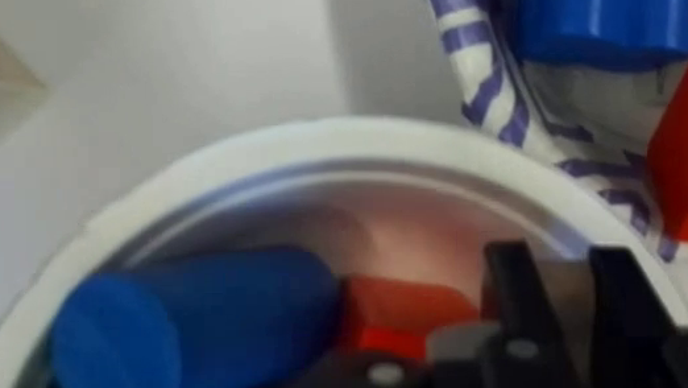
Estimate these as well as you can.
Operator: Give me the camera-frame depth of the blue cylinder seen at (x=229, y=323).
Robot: About 7 inches
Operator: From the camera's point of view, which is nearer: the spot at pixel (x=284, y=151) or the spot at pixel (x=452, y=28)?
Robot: The spot at pixel (x=284, y=151)
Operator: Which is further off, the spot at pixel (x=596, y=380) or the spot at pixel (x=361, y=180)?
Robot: The spot at pixel (x=361, y=180)
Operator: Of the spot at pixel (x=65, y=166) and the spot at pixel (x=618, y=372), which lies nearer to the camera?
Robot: The spot at pixel (x=618, y=372)
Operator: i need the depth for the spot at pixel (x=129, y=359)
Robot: About 6 inches
